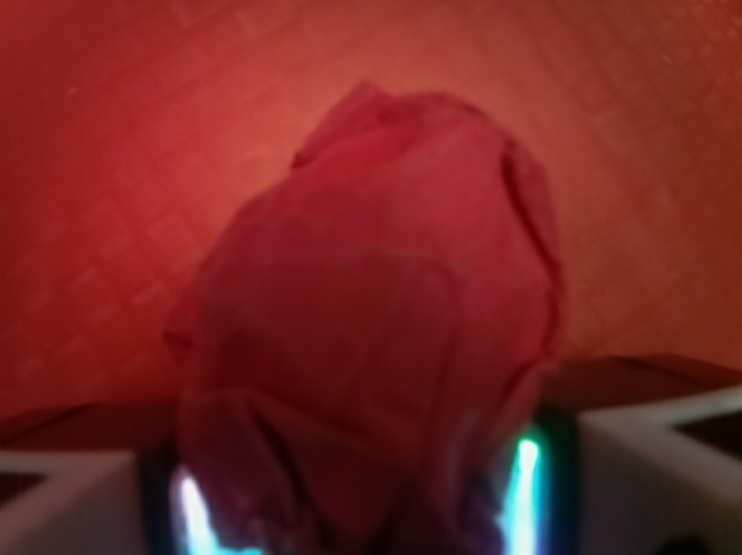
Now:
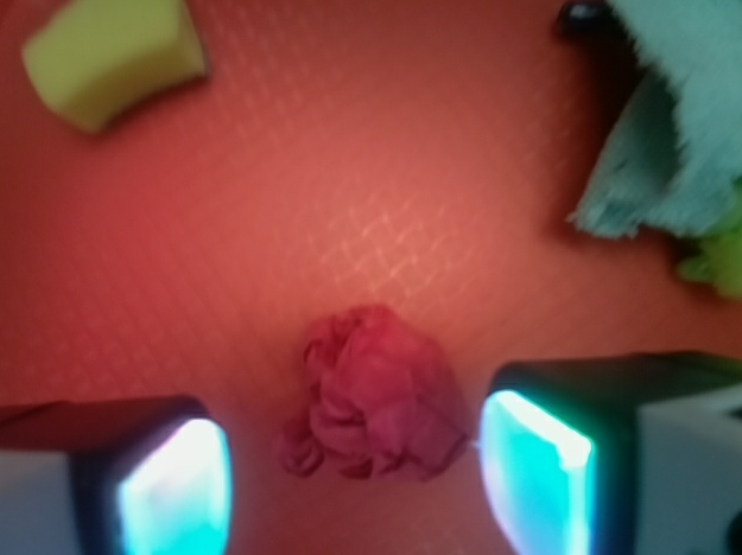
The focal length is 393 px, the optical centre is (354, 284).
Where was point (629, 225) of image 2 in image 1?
out of view
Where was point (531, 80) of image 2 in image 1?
out of view
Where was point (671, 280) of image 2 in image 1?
out of view
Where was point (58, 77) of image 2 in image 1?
out of view
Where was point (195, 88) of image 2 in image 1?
out of view
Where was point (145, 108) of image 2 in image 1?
out of view
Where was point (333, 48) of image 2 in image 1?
out of view
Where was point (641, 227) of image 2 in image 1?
out of view
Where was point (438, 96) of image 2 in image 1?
out of view
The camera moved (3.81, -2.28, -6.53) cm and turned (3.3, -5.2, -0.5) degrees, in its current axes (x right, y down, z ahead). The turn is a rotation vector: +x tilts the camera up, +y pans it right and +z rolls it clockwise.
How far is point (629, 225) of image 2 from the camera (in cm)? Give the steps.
In image 1: out of view, so can't triangulate
Depth by eye: about 10.7 cm
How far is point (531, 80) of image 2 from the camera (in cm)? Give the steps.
In image 1: out of view, so can't triangulate
Depth by eye: about 13.3 cm
